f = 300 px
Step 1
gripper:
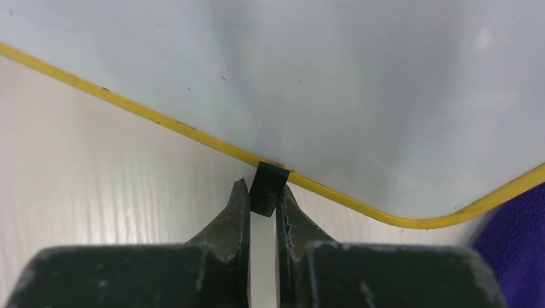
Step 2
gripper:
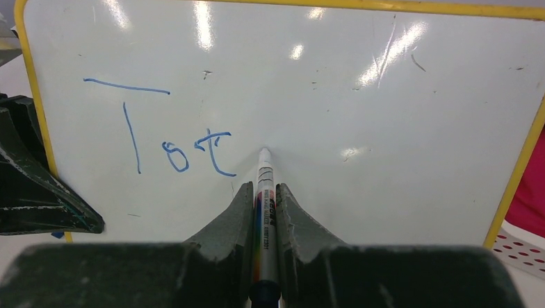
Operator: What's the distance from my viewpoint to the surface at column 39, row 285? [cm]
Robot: 3.1 cm
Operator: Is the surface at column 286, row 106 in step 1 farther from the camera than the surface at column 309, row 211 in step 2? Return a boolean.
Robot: False
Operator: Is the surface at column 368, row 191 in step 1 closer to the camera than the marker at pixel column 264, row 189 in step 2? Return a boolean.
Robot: False
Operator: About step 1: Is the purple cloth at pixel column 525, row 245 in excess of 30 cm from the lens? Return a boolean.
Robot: False
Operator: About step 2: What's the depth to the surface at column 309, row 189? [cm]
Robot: 21.7 cm
